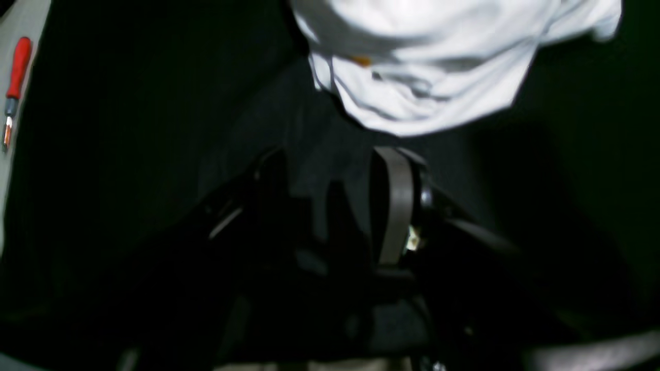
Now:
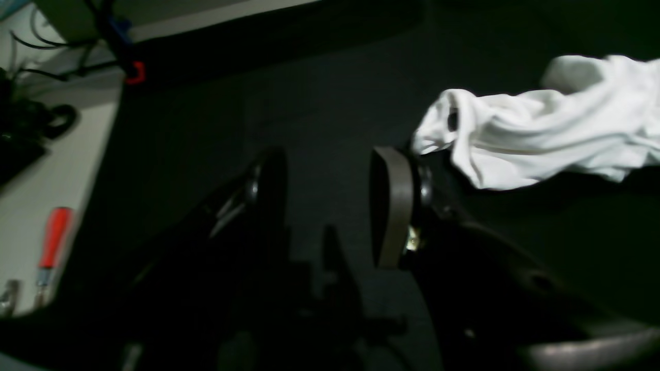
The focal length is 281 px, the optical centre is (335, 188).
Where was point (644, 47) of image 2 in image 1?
out of view
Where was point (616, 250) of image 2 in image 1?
[628, 91]
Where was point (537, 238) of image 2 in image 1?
[545, 76]
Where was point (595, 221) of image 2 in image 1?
[613, 62]
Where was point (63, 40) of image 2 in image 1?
out of view
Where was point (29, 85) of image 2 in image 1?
out of view
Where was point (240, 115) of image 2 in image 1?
out of view
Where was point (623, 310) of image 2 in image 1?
[620, 149]
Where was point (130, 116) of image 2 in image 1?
out of view
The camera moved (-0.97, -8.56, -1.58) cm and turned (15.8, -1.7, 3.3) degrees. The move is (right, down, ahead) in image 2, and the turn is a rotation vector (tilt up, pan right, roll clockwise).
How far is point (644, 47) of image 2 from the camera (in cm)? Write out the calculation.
In image 1: out of view, so can't triangulate
Estimated depth ~ 34.2 cm
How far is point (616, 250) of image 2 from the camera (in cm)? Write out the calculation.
In image 1: (628, 91)
Lens distortion: too large to triangulate
Estimated depth ~ 24.7 cm
